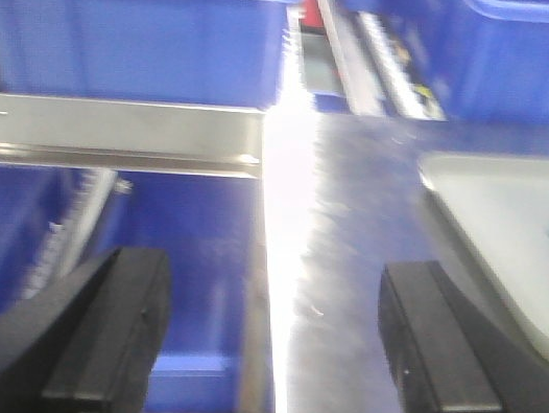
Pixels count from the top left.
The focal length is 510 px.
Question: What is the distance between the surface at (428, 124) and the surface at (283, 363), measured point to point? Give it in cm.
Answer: 39.8 cm

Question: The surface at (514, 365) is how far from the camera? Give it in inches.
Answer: 3.3 in

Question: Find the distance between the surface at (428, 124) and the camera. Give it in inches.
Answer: 23.3 in

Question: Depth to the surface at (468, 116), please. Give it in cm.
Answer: 62.0 cm

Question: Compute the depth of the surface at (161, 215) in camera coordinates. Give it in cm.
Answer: 124.6 cm

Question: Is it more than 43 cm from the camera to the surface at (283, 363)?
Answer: Nope

